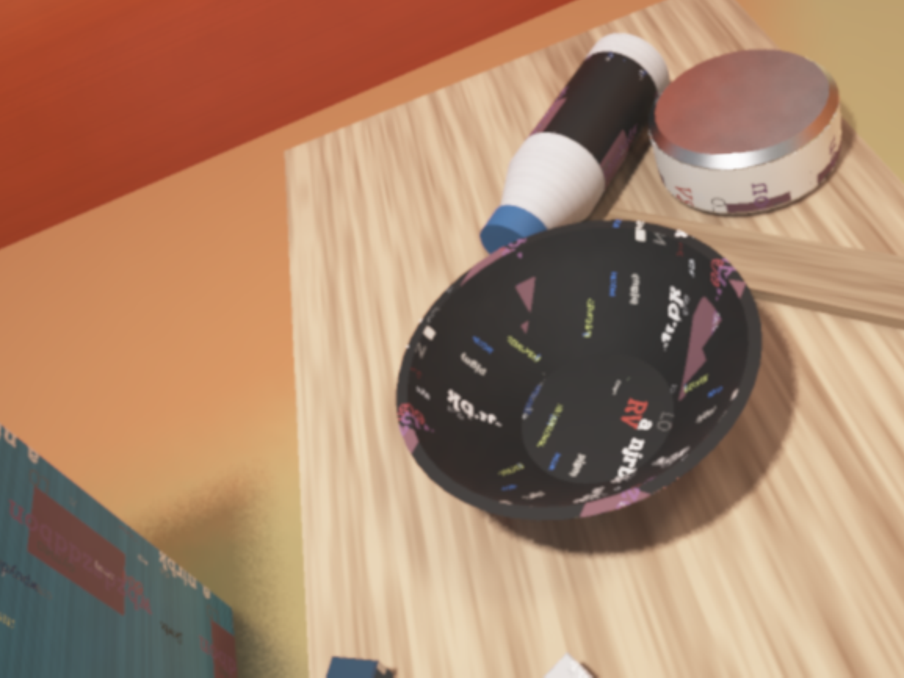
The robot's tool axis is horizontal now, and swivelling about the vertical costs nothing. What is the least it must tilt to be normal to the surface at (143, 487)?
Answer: 90 degrees
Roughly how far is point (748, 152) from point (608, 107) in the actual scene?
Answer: 7.6 cm
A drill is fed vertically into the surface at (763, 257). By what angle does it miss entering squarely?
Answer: 0 degrees
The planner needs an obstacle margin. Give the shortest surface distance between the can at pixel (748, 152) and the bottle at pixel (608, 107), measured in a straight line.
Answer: 0.8 cm
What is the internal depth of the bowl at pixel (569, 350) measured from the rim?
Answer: 4.1 cm
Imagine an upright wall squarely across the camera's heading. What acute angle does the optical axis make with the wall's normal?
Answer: 44 degrees
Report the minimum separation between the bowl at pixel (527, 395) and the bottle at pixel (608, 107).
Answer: 1.7 cm
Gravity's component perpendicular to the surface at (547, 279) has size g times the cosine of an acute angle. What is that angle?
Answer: 53 degrees
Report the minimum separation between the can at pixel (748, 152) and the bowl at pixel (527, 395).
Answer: 5.0 cm
